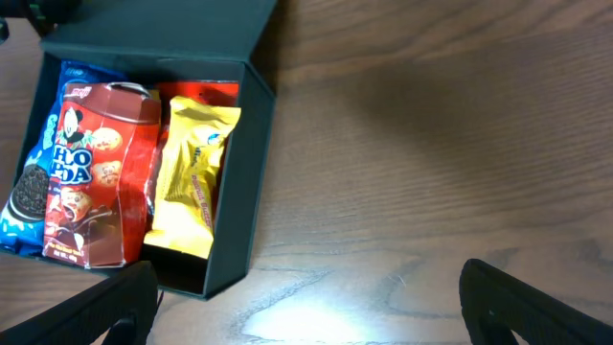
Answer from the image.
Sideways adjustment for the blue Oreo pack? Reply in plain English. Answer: From here, 226 mm to the left.
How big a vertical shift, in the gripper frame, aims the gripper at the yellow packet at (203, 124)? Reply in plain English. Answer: Just 7 mm up.
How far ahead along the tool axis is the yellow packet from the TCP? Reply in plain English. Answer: Close to 154 mm.
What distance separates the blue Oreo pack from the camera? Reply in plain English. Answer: Somewhere near 246 mm.
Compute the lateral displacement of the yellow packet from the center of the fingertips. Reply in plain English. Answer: Something like 76 mm to the left.
